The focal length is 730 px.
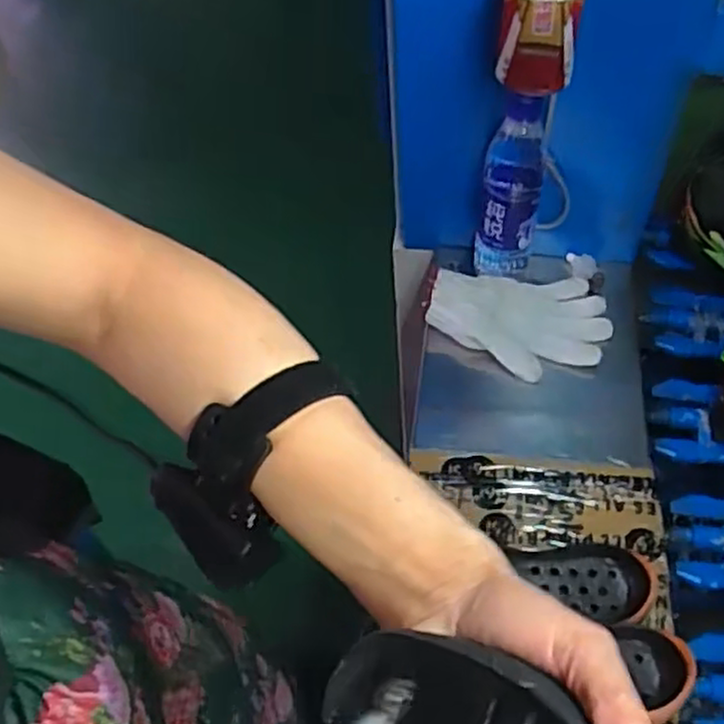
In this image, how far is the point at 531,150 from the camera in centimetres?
73.1

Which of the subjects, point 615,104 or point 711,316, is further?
point 711,316

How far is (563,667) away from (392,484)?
0.105 m

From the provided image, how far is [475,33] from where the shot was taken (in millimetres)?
679

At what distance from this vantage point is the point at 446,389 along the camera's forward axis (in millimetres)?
1114

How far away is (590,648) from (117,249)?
0.259m

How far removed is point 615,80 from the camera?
691mm

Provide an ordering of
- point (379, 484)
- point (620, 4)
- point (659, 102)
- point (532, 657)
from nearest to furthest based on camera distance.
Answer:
point (532, 657), point (379, 484), point (620, 4), point (659, 102)

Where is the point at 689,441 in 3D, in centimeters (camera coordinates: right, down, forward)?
(34.5, 8.4, 72.9)

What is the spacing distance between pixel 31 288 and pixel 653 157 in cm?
64.5

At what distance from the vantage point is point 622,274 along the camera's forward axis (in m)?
0.934

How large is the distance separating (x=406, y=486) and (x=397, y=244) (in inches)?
24.02

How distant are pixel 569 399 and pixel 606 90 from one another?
1.578ft

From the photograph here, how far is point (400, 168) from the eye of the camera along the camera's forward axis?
32.81 inches

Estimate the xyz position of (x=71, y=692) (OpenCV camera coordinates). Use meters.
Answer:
(-0.130, 0.151, 0.349)

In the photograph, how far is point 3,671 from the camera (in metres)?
0.344

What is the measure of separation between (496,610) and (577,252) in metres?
0.654

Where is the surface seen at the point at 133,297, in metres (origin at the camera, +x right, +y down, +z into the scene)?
(-0.097, -0.027, 0.339)

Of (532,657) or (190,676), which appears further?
(190,676)

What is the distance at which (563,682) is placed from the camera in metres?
0.236

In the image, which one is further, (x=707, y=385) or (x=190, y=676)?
(x=707, y=385)

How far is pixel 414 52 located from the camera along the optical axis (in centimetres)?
71.8

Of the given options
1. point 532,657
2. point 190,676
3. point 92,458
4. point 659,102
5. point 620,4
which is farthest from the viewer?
point 92,458
